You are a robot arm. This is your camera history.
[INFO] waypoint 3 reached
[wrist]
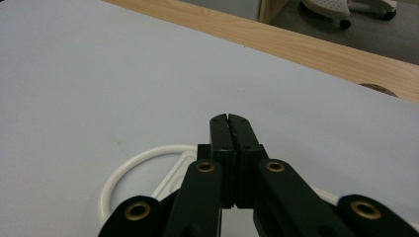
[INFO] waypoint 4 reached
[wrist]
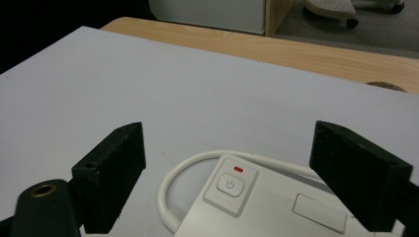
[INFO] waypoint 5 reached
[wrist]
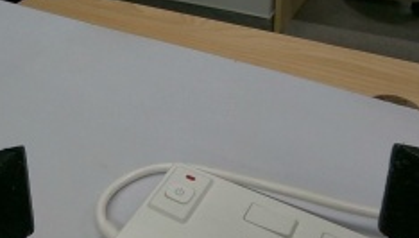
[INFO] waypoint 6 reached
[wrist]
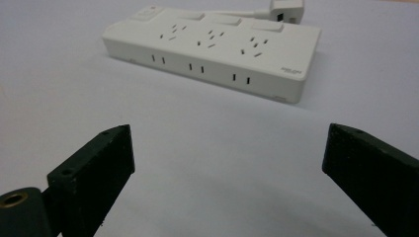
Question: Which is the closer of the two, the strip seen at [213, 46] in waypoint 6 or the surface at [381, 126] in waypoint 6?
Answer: The surface at [381, 126] in waypoint 6.

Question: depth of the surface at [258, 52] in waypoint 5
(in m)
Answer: 0.448m.

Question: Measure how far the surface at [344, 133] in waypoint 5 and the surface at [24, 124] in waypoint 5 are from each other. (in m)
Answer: 0.279m.

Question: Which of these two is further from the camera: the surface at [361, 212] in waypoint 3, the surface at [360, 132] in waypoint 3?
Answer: The surface at [360, 132] in waypoint 3.

